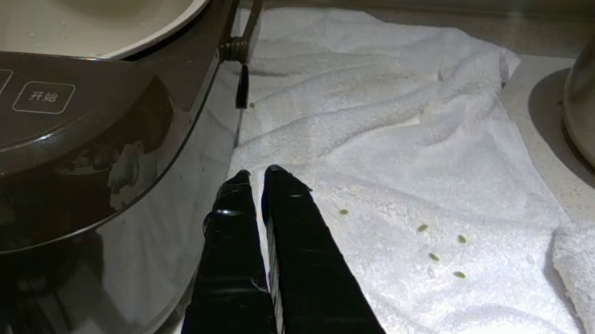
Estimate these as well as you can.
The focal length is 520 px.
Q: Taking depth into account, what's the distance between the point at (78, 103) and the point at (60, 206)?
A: 3.5 cm.
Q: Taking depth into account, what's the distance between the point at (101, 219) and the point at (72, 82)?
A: 4.9 cm.
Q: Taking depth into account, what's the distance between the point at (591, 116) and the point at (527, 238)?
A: 14.0 cm.
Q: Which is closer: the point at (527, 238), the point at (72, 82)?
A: The point at (72, 82).
